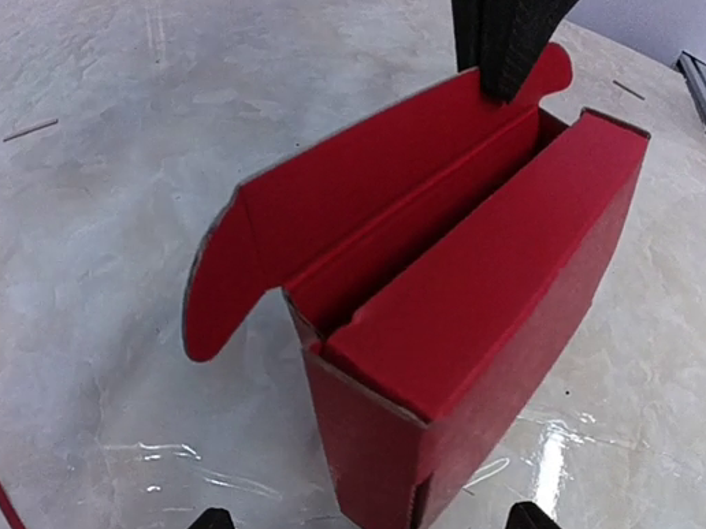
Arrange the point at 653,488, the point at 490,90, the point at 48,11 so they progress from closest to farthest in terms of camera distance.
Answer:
the point at 490,90 → the point at 653,488 → the point at 48,11

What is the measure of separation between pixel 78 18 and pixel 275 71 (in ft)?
0.68

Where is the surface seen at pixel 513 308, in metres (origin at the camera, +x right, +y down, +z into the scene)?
(0.029, 0.008, 0.084)

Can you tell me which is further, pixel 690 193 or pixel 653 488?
pixel 690 193

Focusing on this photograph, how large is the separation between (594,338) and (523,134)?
0.10 metres

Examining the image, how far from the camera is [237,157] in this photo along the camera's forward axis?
0.738ft

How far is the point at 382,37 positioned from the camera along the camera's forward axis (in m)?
0.32

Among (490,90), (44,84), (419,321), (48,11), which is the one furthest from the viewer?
(48,11)

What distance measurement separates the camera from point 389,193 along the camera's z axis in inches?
4.11

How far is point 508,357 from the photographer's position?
0.282 feet

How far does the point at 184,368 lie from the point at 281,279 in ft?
0.29

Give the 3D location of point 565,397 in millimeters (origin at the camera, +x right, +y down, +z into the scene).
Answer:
(80, 50, 166)

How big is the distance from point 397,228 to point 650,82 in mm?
398

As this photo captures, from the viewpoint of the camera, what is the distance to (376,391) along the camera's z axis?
7.4cm

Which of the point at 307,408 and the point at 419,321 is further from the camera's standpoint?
the point at 307,408

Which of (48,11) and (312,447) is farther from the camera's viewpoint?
(48,11)

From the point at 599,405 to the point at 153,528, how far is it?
0.539 ft

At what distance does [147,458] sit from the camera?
136mm

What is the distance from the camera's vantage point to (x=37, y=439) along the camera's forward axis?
133 millimetres

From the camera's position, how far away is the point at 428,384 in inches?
2.88

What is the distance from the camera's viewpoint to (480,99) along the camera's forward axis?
0.12 meters

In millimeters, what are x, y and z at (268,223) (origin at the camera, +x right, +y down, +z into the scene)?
(-15, -7, 83)

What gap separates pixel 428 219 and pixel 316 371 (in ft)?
0.17
